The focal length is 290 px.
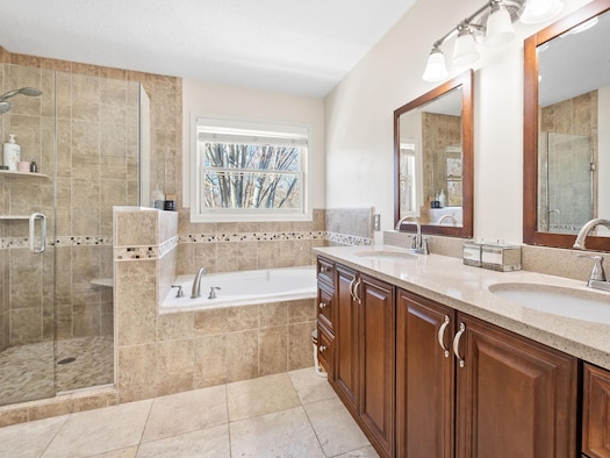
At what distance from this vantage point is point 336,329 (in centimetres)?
170

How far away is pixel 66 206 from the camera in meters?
2.46

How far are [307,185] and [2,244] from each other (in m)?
2.54

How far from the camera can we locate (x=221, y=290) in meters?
2.72

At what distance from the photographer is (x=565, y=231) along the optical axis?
41.5 inches

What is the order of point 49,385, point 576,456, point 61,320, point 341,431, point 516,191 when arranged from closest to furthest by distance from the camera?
point 576,456 < point 516,191 < point 341,431 < point 49,385 < point 61,320

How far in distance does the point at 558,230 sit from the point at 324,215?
2360 millimetres

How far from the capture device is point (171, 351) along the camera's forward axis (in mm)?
1898

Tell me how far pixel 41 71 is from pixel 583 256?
10.9 feet

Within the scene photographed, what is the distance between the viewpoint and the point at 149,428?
159 centimetres

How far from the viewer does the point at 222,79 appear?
9.29 feet

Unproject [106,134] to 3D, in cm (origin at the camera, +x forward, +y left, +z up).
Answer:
(251, 172, 83)

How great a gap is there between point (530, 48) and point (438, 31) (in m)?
0.63

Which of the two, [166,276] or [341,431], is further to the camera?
[166,276]

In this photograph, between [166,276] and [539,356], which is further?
[166,276]

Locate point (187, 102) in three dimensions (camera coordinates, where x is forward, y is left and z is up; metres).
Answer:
(2.85, 1.16, 1.26)

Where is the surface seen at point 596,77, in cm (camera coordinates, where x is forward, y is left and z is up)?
(96, -101, 53)

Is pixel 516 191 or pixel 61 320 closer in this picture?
pixel 516 191

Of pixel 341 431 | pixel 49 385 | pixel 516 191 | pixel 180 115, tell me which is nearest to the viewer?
pixel 516 191

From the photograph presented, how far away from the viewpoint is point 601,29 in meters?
0.94

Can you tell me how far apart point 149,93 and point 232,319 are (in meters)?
2.29

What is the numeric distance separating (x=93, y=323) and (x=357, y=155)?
2708 millimetres

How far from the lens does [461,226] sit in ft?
4.93
